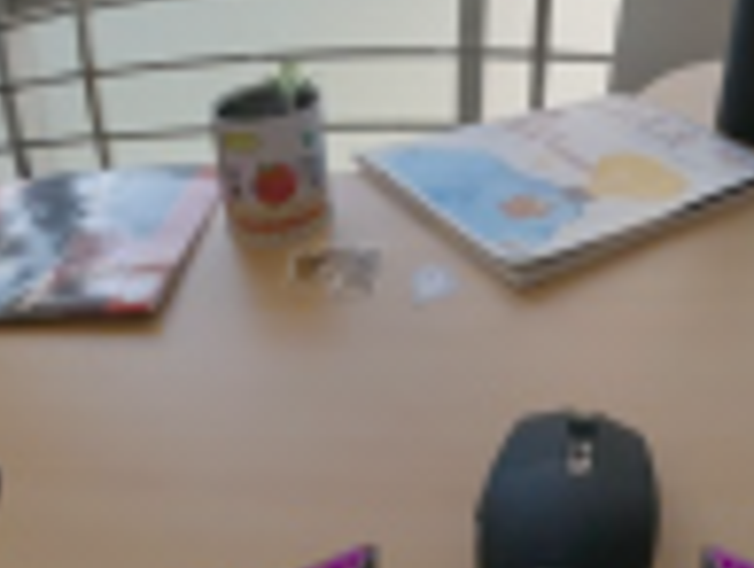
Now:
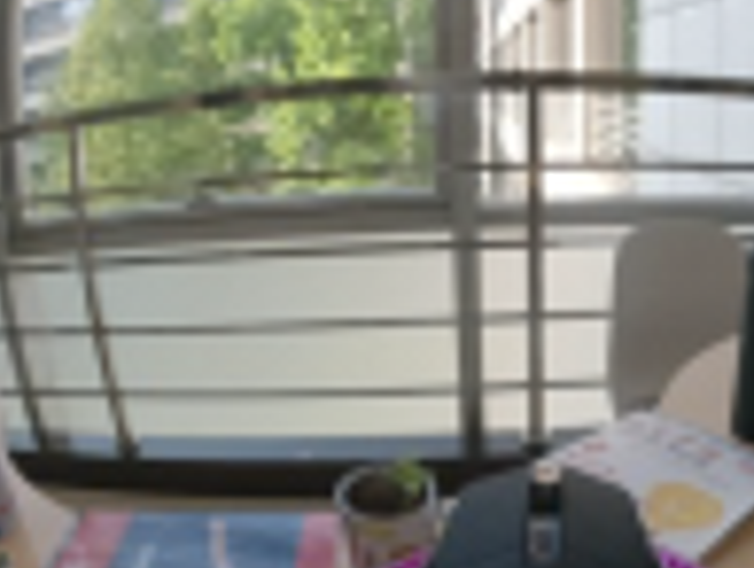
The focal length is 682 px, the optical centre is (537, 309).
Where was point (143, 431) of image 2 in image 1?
hidden
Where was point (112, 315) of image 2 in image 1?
[104, 57]
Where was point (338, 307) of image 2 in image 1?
[334, 38]
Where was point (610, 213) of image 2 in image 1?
out of view
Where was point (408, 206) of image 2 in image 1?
out of view
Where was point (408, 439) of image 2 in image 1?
hidden
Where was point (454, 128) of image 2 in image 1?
out of view
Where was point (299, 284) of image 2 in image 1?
[295, 14]
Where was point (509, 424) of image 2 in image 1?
hidden
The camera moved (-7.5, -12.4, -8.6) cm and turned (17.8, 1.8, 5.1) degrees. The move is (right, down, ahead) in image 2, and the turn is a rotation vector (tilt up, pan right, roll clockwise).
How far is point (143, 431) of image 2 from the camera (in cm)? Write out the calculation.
Match in image 1: hidden, so can't triangulate
Depth by eye ≈ 189.1 cm
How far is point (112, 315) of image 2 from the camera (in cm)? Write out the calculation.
Match in image 1: (104, 57)
Lens distortion: too large to triangulate
Depth by eye ≈ 176.9 cm
